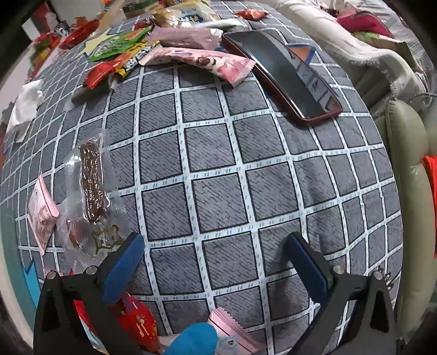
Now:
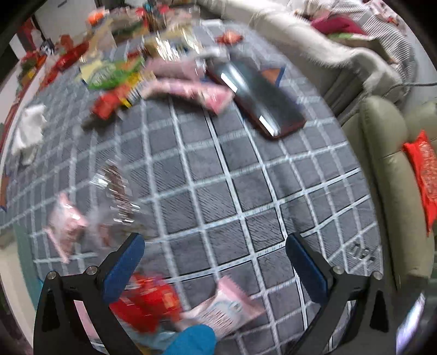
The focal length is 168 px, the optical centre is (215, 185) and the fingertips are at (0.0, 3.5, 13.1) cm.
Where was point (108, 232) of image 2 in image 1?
[76, 230]
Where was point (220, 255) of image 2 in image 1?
[218, 277]
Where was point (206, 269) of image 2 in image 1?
[197, 293]
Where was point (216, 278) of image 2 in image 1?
[209, 305]
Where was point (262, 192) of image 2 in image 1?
[285, 195]
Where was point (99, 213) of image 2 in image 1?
[72, 204]
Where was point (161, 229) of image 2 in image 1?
[144, 233]
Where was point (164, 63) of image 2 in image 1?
[173, 31]
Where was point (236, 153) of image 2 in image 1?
[255, 137]
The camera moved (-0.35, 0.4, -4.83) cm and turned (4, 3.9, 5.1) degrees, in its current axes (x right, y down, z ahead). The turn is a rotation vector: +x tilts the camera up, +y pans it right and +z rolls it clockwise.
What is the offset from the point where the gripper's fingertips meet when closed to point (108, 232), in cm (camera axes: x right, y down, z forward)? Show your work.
Match in image 1: (76, 230)
Lens distortion: too large to triangulate
Depth ≈ 14.4 cm
Right of the camera ≈ -11.1 cm
Down from the camera ≈ 4.9 cm
From the fingertips = (right, down, depth) − fingertips = (-11.1, 4.9, 14.4) − (0.0, 3.5, 13.1) = (-11.1, 1.4, 1.3) cm
Between the fingers? no
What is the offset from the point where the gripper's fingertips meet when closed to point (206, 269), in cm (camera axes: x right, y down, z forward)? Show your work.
Match in image 1: (197, 293)
Lens distortion: too large to triangulate
Depth ≈ 13.9 cm
Right of the camera ≈ -0.8 cm
Down from the camera ≈ 7.7 cm
From the fingertips = (right, down, depth) − fingertips = (-0.8, 7.7, 13.9) − (0.0, 3.5, 13.1) = (-0.8, 4.2, 0.8) cm
Between the fingers? no
